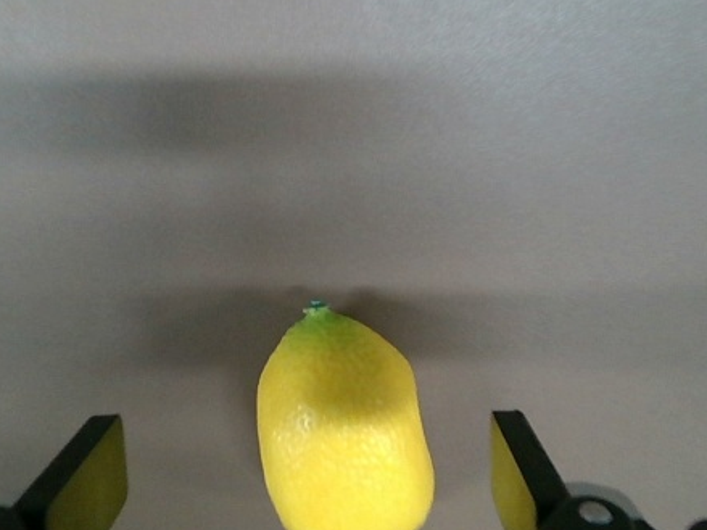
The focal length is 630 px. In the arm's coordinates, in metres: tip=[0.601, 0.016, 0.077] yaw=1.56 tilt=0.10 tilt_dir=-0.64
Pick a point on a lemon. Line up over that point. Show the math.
Lemon: at (343, 450)
Where the gripper would land: (326, 333)
Gap right in the picture: about 0.007 m
Gap up in the picture: about -0.030 m
Picture right, in the arm's axes = (cos(yaw), sin(yaw)) = (cos(1.56), sin(1.56)) = (0.011, 1.000)
Picture up, in the arm's axes = (-sin(yaw), cos(yaw)) = (-1.000, 0.011)
Move = gap right * picture right + gap up * picture up = 0.007 * (0.011, 1.000) + (-0.030) * (-1.000, 0.011) = (0.030, 0.007) m
Goal = tip + move = (0.601, 0.016) + (0.030, 0.007) = (0.631, 0.023) m
Length of the move = sqrt(0.030^2 + 0.007^2) = 0.031 m
Lined up before the move (within 0.02 m)? 0.031 >= 0.02, so no
